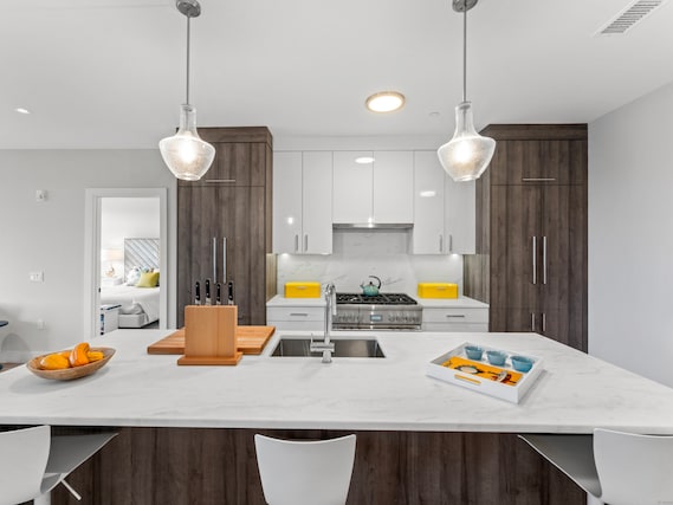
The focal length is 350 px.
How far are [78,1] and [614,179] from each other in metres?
3.94

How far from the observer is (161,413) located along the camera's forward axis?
1065 mm

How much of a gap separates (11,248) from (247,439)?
4.42 metres

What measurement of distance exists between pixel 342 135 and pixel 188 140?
2.20 metres

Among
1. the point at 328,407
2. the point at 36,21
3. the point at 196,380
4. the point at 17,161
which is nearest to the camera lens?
the point at 328,407

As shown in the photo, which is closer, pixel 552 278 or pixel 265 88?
pixel 265 88

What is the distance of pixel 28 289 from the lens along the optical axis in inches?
157

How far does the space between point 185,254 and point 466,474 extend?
2.93 metres

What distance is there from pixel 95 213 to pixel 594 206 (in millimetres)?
5269

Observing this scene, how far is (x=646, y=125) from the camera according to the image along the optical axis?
2.77m

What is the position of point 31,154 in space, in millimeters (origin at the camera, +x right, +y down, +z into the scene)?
(-3628, -1166, 3965)

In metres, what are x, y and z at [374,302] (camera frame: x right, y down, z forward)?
(0.37, 0.49, 3.48)

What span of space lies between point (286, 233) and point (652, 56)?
118 inches

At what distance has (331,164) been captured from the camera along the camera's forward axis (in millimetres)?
3627

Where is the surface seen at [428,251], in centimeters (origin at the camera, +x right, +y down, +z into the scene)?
(95, -1, 366)

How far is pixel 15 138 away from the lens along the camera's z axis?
364cm

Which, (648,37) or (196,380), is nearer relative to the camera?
(196,380)

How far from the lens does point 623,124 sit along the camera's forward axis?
2.97m

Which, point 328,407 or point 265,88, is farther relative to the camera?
point 265,88

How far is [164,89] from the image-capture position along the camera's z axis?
8.39ft

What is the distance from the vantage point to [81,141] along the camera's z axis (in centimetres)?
375

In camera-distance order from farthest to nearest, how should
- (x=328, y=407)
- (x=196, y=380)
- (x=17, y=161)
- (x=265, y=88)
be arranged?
(x=17, y=161), (x=265, y=88), (x=196, y=380), (x=328, y=407)

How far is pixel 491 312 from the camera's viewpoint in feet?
11.0
